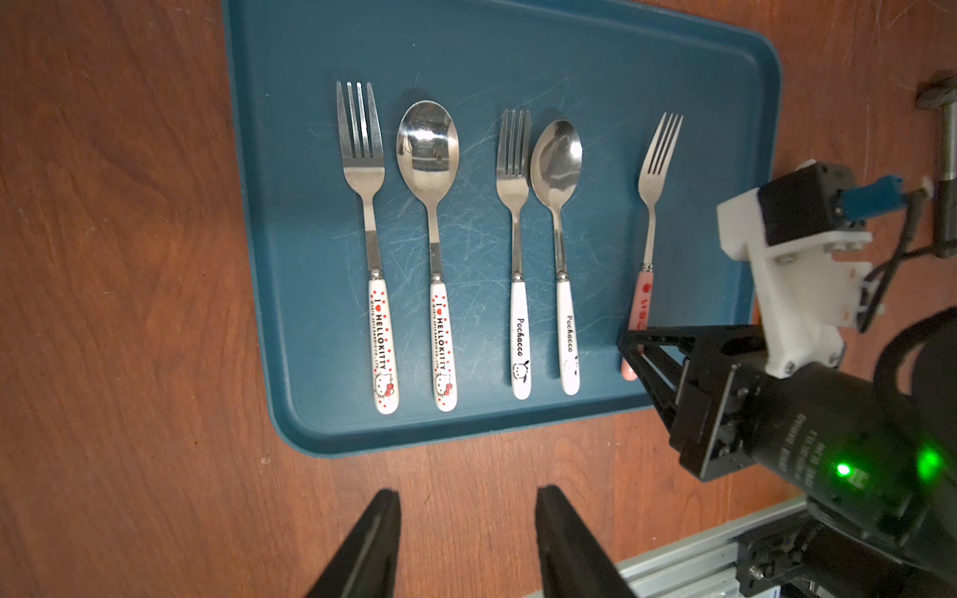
How far must you still advance to be level with the blue tray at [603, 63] (inches)? Leave out the unit.
Answer:
8.2
Horizontal alignment with the blue tray requires moving which way, left or right?
Answer:
right
Tell me whether the blue tray is above or below the gripper axis in the wrist view, and how far. Measure in inches. Leave out the unit. Use signs: + is up.
Answer:
+4.7
